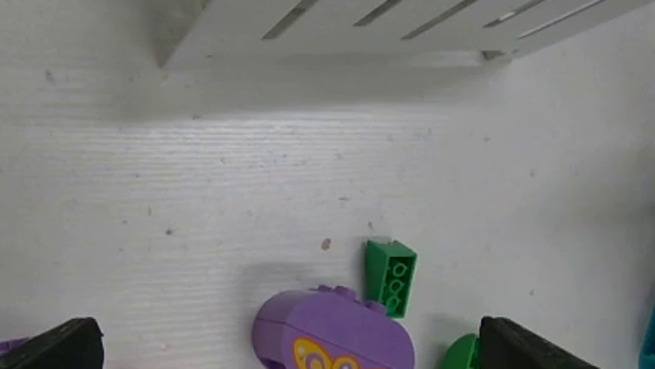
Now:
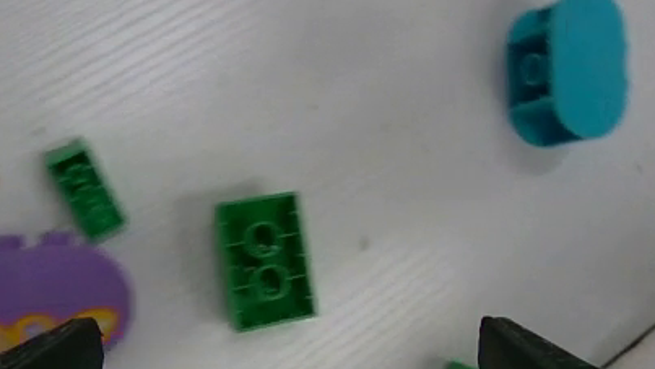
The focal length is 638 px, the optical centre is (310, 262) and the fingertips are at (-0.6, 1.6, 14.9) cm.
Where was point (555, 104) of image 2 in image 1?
out of view
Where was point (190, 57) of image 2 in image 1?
[476, 221]
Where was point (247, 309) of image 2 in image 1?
out of view
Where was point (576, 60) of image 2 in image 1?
out of view
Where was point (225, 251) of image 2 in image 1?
out of view
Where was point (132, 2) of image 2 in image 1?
[458, 168]
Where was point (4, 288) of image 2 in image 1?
[342, 329]
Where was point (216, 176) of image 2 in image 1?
[461, 311]
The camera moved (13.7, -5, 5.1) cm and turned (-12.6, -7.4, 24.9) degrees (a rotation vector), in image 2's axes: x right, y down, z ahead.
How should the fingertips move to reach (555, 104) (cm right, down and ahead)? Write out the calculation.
Same point in image 1: out of view, so can't triangulate
Depth by eye ≈ 25.7 cm
Right of the camera = (x − centre x) × depth ÷ focal length = (555 − 310) × 25.7 ÷ 638 = 9.9 cm
Down from the camera = (y − centre y) × depth ÷ focal length = (104 − 262) × 25.7 ÷ 638 = -6.4 cm
Offset = (right, down, depth) − fingertips = (9.9, -6.4, 25.7) − (-0.6, 1.6, 14.9) = (10.5, -8.0, 10.8) cm
Between the fingers? no
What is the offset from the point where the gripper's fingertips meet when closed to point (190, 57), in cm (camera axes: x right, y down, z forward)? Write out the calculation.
Same point in image 1: (476, 221)
Lens distortion: small
With the camera's turn undone = (476, 221) rotated by (12.6, 7.4, -24.9) degrees = (508, -18)
Parallax in x = 508 − 190 = 318 px
Pixels from centre = 508 − 310 = 198 px
Depth = (focal length × move right − pixels from centre × move ahead) ÷ parallax = (638 × 13.7 − 198 × 5.1) ÷ 318 = (8740.6 − 1009.8) ÷ 318 = 7730.8 ÷ 318 = 24.3 cm
Right of the camera = (x − centre x) × depth ÷ focal length = (190 − 310) × 24.3 ÷ 638 = -4.6 cm
Down from the camera = (y − centre y) × depth ÷ focal length = (57 − 262) × 24.3 ÷ 638 = -7.8 cm
Offset = (right, down, depth) − fingertips = (-4.6, -7.8, 24.3) − (-0.6, 1.6, 14.9) = (-4.0, -9.4, 9.4) cm
Between the fingers? no
